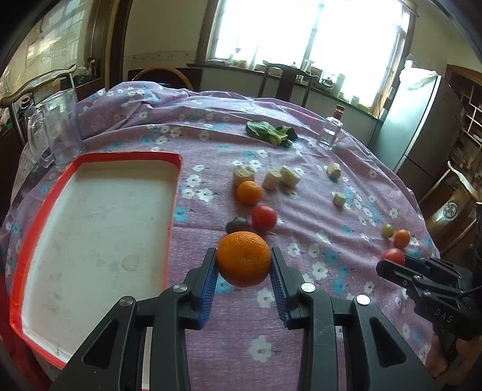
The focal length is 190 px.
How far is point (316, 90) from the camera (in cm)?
129.9
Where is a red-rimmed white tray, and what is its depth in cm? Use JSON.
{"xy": [96, 243], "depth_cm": 16.4}
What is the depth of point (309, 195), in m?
0.310
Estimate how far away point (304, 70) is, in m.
1.236
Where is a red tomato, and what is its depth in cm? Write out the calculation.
Location: (263, 215)
Edges: (264, 205), (264, 231)
Apparent size = 231 − 205 = 26 px
Physical size ≈ 3.2 cm
Distance from the camera = focal length × physical size ÷ apparent size = 190 × 3.2 ÷ 26 = 23.4 cm
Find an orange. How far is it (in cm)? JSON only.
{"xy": [243, 255], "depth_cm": 10.3}
